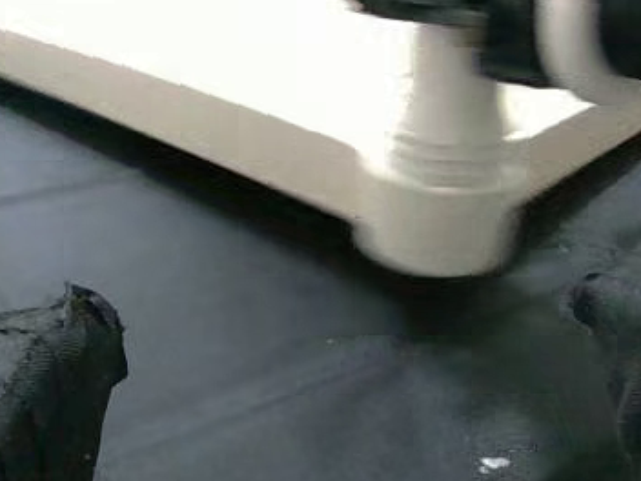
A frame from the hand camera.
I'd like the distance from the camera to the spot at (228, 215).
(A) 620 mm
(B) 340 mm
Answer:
B
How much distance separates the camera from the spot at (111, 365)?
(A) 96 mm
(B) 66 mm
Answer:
A
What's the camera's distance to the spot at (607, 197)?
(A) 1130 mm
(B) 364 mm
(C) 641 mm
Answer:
B
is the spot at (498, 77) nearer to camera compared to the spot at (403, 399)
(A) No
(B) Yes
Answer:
B
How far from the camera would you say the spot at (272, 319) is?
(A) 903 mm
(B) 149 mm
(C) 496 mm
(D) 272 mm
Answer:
D
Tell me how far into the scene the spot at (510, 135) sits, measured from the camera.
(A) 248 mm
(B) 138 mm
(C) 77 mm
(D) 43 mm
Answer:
A
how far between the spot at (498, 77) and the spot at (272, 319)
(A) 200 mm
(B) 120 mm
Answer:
B
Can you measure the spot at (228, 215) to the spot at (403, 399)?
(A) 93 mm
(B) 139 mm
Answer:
B
